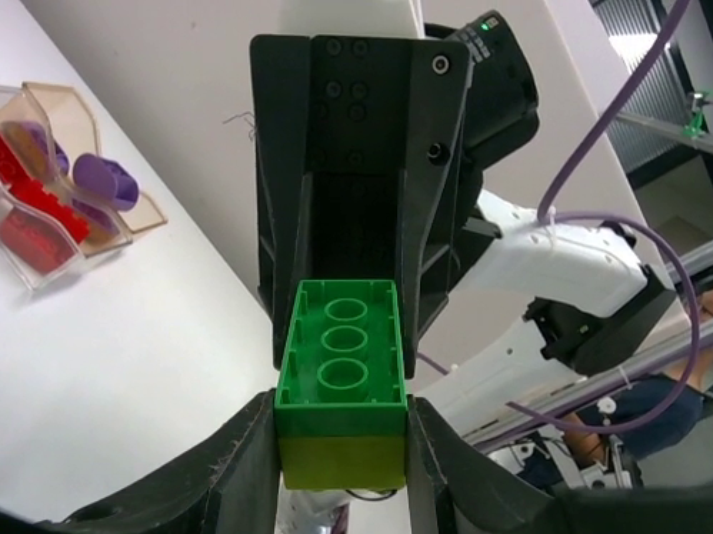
Am I right that the green lego at <342, 397> is wider than 0.02 metres? Reply YES or NO.
Answer: YES
Guess how far the green lego at <342, 397> is from the lens. In meters, please. Number only.
Answer: 0.136
